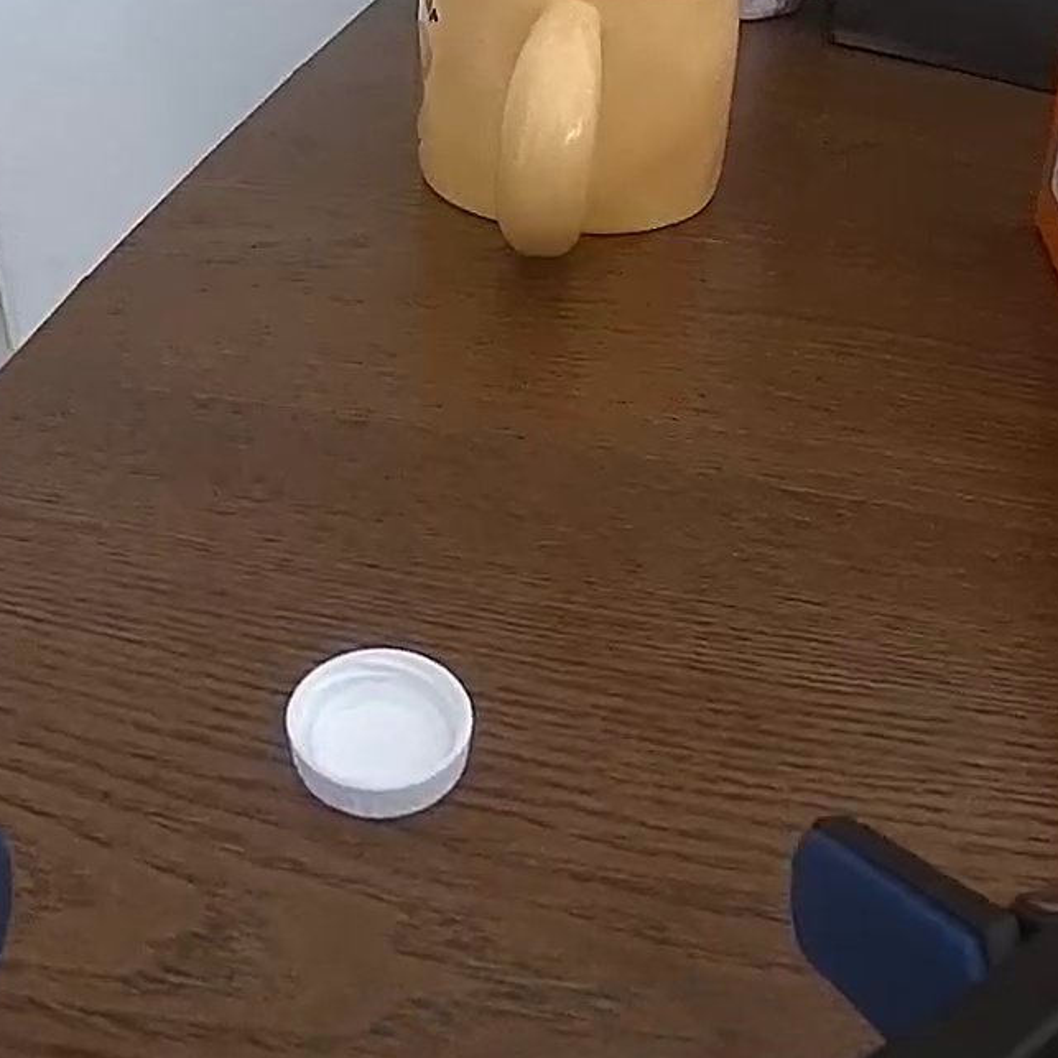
(1) Quick one: in the image, is the yellow mug right of the white cap at (x=377, y=723) or left of it?
Solution: Right
(2) In this photo, which way must the white cap at (x=377, y=723) travel vertically to reach the yellow mug: up or down?
Solution: Up
(3) Is the white cap at (x=377, y=723) narrow enough to be grasped by fingers that can open only to 0.54 inches? (yes/no)
Solution: No
